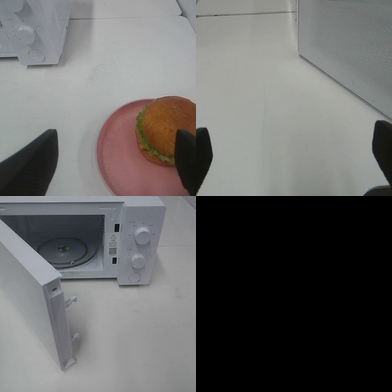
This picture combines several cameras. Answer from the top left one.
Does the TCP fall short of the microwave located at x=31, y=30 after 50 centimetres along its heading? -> no
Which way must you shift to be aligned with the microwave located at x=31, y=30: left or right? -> left
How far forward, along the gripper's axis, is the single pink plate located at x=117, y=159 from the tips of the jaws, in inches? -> 7.5
